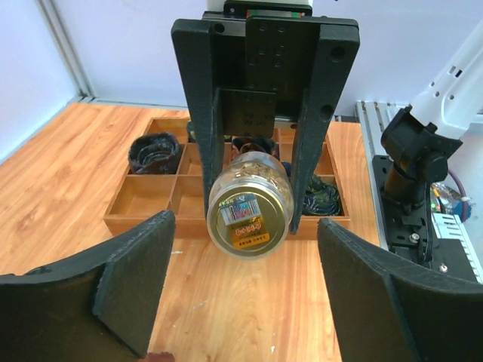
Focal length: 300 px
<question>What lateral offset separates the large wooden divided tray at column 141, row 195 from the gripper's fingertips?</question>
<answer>181 mm left</answer>
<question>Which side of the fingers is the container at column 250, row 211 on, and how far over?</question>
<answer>3 mm right</answer>
